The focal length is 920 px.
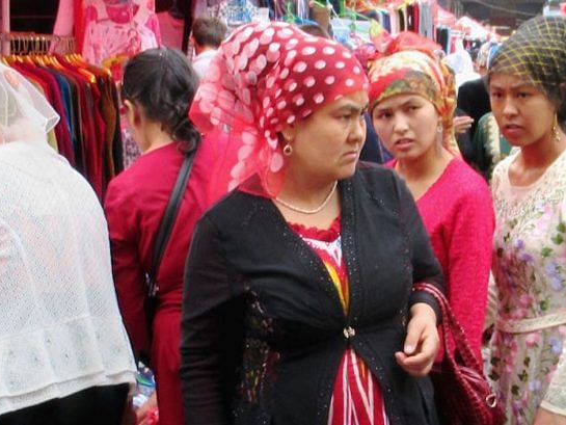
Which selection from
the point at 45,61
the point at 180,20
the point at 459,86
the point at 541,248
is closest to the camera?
the point at 541,248

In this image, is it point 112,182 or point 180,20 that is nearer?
point 112,182

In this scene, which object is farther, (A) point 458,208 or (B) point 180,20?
(B) point 180,20

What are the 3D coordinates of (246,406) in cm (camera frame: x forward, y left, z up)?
(222, 9, -47)

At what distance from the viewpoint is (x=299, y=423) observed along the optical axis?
2.11 metres

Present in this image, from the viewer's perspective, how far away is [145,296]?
3.30 meters

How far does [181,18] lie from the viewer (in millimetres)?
6289

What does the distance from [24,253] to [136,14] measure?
303cm

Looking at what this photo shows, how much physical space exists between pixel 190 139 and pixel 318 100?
1.23 m

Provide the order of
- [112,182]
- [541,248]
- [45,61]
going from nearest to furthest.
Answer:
1. [541,248]
2. [112,182]
3. [45,61]

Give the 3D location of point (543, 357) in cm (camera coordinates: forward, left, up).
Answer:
(272, -77, -43)

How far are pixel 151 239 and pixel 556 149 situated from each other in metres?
1.36

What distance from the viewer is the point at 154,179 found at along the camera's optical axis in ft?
10.5

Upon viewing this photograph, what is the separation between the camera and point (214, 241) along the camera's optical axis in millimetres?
2184

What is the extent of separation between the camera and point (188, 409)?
2.28 metres

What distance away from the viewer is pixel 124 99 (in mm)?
3409

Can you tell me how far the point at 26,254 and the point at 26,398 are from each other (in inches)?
15.0

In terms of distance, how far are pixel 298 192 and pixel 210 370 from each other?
0.49m

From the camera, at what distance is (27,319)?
246cm

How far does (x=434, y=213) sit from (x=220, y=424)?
92cm

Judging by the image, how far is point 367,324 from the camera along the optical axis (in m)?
2.15

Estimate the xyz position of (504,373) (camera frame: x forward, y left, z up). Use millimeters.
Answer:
(2879, -687, -500)

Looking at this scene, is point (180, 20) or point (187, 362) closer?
point (187, 362)
